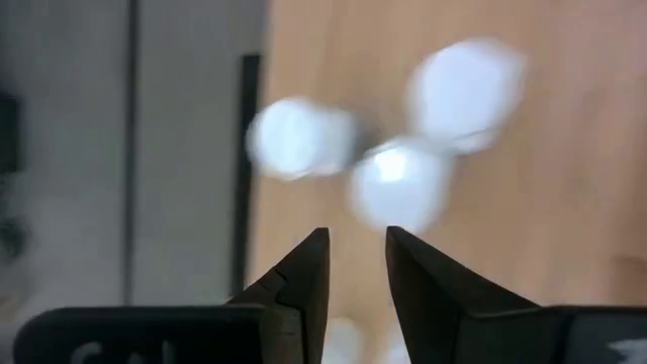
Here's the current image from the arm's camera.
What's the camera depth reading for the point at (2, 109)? 5.0 feet.
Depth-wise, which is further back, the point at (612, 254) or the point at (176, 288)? The point at (176, 288).
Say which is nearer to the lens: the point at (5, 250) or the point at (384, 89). The point at (384, 89).
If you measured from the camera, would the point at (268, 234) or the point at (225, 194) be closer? The point at (268, 234).
